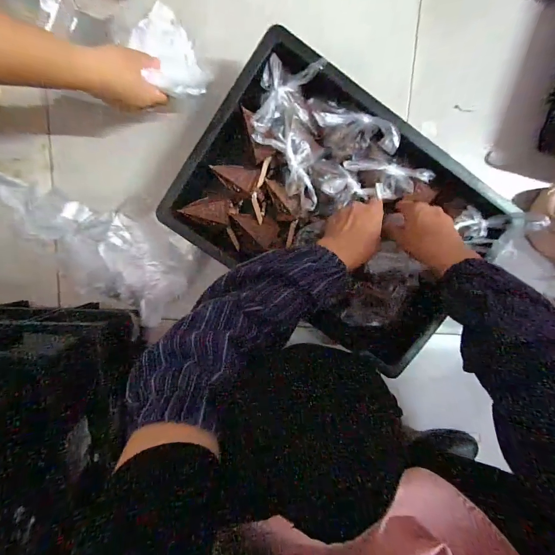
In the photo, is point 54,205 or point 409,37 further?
point 54,205

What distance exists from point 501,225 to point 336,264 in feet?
0.863

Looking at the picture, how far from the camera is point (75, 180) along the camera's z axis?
21.31 inches

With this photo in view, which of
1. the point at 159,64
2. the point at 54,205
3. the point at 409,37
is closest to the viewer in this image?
the point at 159,64

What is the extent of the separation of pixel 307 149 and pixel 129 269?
0.344 metres

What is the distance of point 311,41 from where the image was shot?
0.523m

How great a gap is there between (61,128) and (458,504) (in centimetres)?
76.2

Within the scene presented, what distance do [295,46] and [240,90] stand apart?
0.093 meters

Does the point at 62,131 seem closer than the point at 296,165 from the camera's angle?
No

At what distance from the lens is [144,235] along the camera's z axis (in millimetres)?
546

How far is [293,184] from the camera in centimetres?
48.6

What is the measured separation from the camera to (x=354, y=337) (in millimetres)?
499

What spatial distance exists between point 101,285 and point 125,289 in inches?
2.55

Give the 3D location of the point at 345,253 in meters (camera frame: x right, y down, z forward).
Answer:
(0.087, -0.031, 0.408)

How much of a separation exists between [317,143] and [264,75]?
121 millimetres

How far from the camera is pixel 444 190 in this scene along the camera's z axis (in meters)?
0.472

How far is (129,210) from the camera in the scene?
534mm

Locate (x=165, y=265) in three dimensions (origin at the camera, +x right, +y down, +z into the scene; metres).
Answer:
(-0.195, -0.021, 0.554)

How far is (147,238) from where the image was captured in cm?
54.8

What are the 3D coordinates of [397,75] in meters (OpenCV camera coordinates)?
(0.191, -0.320, 0.506)

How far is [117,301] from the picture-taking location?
0.571m

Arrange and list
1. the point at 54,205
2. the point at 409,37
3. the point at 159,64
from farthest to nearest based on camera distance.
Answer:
the point at 54,205 > the point at 409,37 > the point at 159,64
